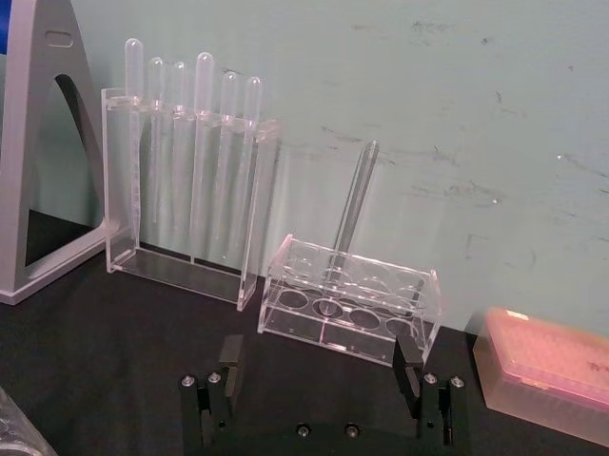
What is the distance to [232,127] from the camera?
0.33m

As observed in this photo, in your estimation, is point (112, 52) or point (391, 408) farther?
point (112, 52)

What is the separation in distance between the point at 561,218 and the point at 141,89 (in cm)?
40.7

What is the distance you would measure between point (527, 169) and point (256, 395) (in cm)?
30.6

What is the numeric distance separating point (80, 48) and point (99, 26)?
2.63 inches

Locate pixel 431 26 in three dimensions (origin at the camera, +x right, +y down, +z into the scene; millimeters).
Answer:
(109, -171, 313)

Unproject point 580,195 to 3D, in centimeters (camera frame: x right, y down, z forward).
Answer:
(25.2, -3.0, 33.6)

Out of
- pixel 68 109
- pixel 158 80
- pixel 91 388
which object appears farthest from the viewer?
pixel 68 109

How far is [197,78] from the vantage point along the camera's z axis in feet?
1.03

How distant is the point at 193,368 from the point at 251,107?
0.727 ft

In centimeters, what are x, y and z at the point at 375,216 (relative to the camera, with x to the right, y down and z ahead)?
(7.6, -1.3, 38.8)

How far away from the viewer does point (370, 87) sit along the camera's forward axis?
342 mm

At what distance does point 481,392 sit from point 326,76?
32.2cm

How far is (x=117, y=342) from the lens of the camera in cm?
31.2

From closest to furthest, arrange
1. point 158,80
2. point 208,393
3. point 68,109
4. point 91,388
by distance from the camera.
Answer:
1. point 208,393
2. point 91,388
3. point 158,80
4. point 68,109

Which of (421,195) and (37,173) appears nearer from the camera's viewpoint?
(421,195)

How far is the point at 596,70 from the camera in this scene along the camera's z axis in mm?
299

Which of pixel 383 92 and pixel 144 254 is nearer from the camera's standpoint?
pixel 383 92

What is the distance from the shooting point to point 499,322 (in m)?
0.35

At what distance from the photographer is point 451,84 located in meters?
0.33

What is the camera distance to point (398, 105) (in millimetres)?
343

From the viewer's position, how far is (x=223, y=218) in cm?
43.0

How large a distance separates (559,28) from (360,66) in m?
0.16
